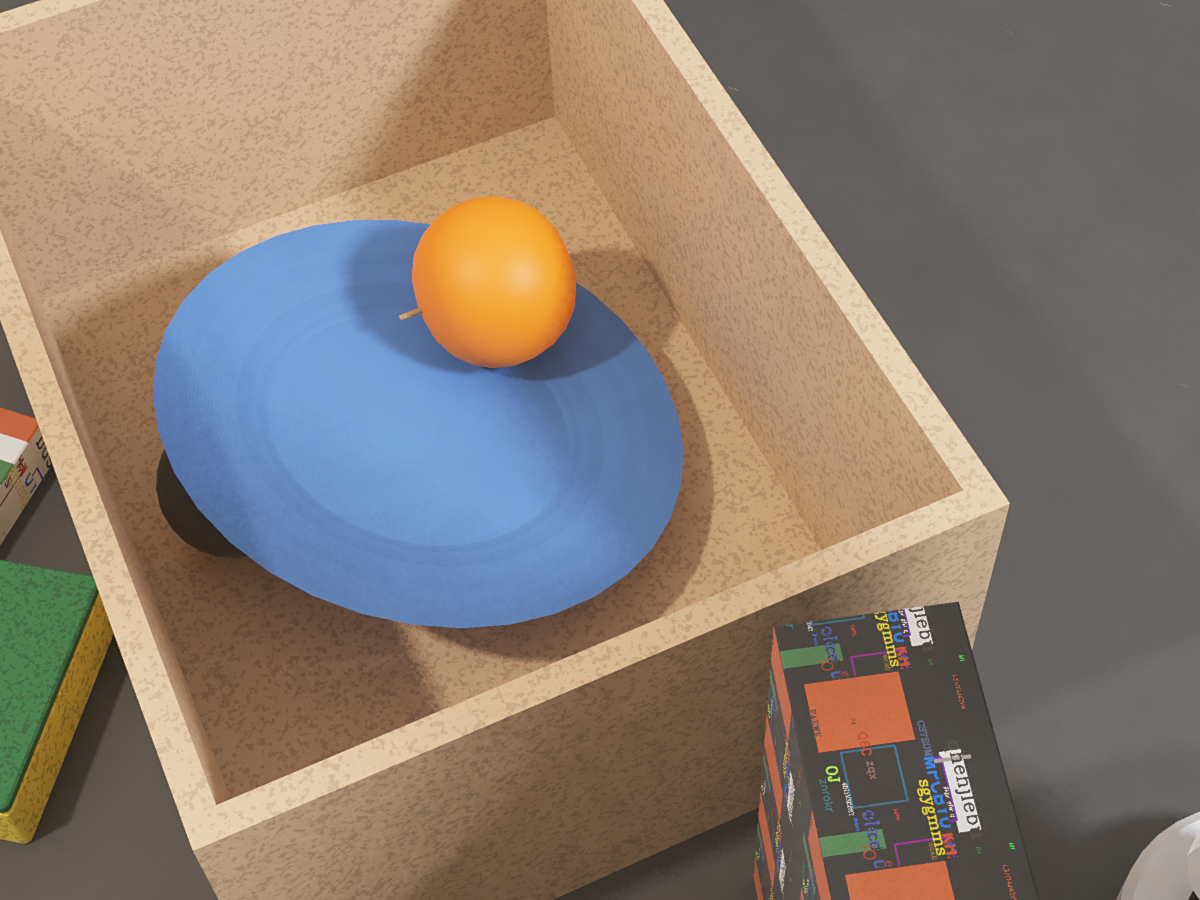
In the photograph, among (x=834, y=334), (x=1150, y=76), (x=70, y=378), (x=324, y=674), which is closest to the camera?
(x=834, y=334)

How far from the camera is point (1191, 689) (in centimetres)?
83.4

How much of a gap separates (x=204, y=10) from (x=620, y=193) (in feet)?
0.713

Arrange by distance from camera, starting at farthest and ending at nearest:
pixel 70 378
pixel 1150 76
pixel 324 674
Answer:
pixel 1150 76, pixel 70 378, pixel 324 674

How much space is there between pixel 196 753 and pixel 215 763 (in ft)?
0.538

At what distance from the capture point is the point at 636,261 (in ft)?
3.185

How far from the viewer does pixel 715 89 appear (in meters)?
0.805

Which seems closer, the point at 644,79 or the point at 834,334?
the point at 834,334

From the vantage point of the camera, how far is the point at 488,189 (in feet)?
3.282

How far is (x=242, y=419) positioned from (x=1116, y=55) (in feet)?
1.674

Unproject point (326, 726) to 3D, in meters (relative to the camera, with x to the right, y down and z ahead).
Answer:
(-0.116, 0.117, 0.835)

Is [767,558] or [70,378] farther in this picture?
[70,378]

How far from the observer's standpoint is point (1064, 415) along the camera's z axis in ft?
3.001

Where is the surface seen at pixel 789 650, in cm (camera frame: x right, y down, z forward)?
(5.9, 6.3, 61.6)

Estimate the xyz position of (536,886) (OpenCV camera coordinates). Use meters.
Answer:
(-0.025, 0.171, 0.774)

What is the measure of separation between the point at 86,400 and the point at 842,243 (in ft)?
1.228

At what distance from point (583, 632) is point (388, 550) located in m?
0.098

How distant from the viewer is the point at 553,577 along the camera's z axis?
2.687ft

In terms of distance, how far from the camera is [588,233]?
98.2cm

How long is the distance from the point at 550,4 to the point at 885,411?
1.067ft

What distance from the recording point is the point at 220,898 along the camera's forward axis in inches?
26.06

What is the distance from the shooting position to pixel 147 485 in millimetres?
907

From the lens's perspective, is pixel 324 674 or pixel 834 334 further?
pixel 324 674
